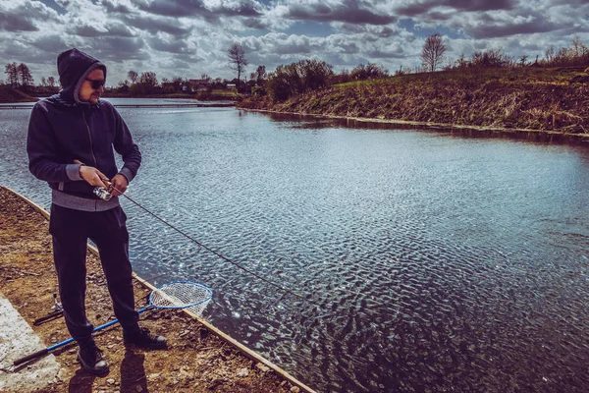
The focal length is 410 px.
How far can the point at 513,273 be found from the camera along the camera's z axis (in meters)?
5.85

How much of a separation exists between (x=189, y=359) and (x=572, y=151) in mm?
18536

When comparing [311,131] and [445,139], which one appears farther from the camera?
[311,131]

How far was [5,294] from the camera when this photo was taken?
4684 millimetres

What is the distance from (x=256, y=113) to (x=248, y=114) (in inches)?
102

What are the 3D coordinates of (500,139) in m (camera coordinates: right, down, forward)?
(10.77, -3.01, 21.53)

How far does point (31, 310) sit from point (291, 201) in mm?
6029

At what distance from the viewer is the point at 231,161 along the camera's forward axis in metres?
15.4

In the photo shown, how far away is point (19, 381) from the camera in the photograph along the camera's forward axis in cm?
333

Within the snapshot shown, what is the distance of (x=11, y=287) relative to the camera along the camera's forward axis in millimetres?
4859

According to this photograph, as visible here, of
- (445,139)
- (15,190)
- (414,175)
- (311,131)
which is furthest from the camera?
(311,131)

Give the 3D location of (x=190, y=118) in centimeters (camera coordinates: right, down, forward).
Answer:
(-1046, -788, 4153)

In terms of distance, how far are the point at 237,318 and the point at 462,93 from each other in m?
32.1

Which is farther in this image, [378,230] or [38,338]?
[378,230]

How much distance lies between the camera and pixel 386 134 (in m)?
24.5

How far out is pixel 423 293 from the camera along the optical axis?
17.4 feet

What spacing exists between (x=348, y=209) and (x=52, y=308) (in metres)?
6.04

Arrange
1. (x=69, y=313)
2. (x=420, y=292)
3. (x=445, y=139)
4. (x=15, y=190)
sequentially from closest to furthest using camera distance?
(x=69, y=313), (x=420, y=292), (x=15, y=190), (x=445, y=139)

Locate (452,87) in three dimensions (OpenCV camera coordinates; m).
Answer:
(13.04, -8.98, 34.03)

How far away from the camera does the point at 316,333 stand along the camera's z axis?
4.41 m

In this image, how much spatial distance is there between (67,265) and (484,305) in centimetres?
455

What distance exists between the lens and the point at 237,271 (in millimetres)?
5906

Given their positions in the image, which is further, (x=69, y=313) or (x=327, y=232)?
(x=327, y=232)
